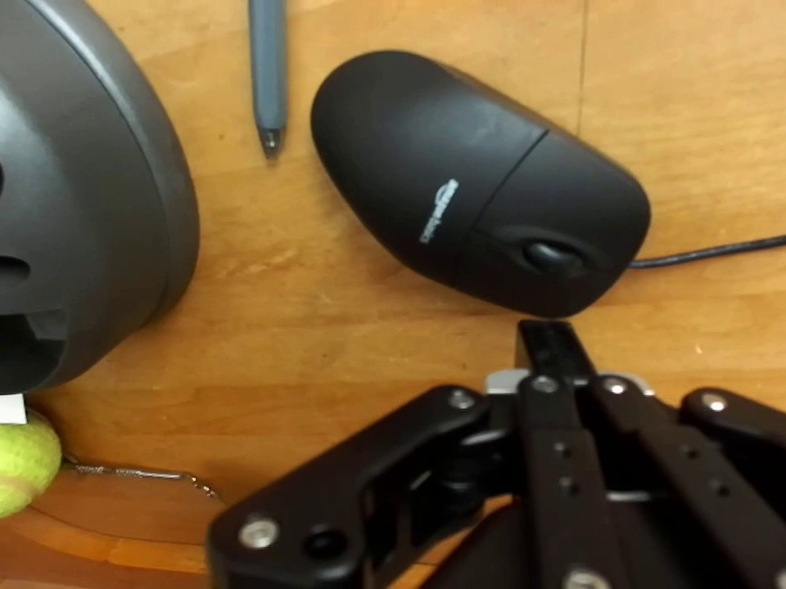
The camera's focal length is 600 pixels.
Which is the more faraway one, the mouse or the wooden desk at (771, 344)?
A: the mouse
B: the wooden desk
B
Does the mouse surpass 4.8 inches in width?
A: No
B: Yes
A
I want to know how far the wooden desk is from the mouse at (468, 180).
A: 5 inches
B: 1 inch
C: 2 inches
A
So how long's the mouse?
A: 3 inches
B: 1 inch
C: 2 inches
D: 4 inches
D
